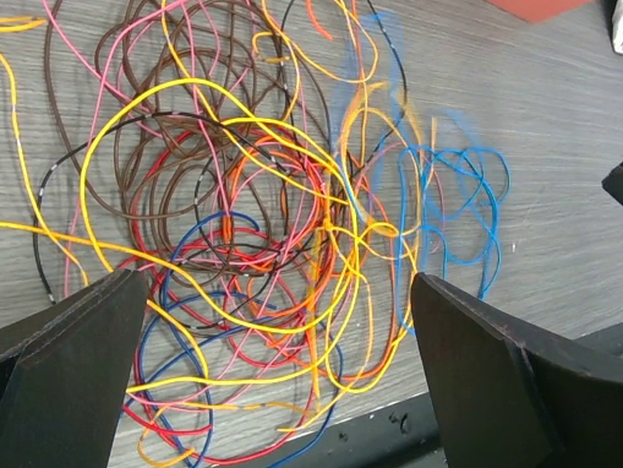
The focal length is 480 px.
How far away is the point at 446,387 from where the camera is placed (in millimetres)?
121

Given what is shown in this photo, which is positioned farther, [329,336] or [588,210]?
[588,210]

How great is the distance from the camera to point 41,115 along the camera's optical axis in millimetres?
210

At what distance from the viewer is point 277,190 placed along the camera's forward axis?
0.930 ft

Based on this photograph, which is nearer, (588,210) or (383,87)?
(383,87)

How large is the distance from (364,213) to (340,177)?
43 millimetres

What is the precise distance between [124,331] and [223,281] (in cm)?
12.0

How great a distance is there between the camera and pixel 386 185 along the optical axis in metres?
0.339

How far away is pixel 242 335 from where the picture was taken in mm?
261

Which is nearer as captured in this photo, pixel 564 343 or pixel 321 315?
pixel 564 343

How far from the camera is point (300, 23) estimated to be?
0.305 metres

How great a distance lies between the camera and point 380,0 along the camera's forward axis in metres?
0.351

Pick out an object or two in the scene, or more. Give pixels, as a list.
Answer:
- cables (251, 239)

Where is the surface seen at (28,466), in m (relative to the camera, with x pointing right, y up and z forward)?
(-0.049, -0.040, 0.081)

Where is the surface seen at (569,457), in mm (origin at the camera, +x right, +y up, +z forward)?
(37, -32, 71)

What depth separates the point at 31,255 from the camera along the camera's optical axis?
0.204 m

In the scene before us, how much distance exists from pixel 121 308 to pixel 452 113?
333mm

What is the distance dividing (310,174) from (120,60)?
12.0 centimetres
